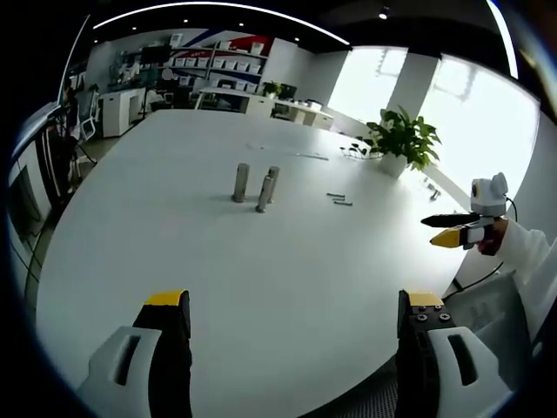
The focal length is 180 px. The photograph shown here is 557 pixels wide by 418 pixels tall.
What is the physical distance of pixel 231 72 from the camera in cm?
376.3

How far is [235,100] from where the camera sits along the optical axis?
3.96 m

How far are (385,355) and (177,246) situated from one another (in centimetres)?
29.9

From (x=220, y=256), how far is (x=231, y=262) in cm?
1.6

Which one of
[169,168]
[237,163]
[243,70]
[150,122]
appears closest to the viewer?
[169,168]

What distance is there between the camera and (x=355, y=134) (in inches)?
126.39

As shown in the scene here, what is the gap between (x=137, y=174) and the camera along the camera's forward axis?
0.27m

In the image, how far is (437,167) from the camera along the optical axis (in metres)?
1.79

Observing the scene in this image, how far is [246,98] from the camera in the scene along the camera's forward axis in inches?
102.21

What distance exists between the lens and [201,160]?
0.38 meters

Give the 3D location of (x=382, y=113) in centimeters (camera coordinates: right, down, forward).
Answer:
(47.9, -51.4, 77.2)

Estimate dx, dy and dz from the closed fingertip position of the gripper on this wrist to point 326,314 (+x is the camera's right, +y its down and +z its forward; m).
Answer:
(0.039, 0.063, 0.076)

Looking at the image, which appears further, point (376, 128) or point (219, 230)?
point (376, 128)

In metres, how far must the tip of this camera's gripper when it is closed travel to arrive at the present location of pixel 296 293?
0.10

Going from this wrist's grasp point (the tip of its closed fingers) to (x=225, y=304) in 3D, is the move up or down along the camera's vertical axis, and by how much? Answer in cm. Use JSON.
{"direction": "down", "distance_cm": 3.9}

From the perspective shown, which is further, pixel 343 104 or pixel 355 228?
pixel 343 104

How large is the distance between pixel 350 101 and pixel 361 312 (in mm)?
4108

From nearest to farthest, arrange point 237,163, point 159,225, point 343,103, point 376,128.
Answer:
point 159,225
point 237,163
point 376,128
point 343,103

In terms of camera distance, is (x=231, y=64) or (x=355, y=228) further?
(x=231, y=64)

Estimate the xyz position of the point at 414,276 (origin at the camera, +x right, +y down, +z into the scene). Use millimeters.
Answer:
(243, 126, 285)

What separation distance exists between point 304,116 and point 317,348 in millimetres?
3788

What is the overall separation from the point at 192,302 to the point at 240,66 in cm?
554.5

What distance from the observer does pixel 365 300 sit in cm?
21.9

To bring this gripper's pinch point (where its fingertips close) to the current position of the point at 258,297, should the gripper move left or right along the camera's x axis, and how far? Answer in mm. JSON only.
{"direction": "left", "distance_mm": 39}

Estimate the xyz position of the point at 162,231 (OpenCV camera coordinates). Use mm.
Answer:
(-177, 26, 207)

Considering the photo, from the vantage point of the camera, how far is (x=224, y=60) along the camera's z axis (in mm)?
3426

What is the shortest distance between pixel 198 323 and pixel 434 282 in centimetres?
42.8
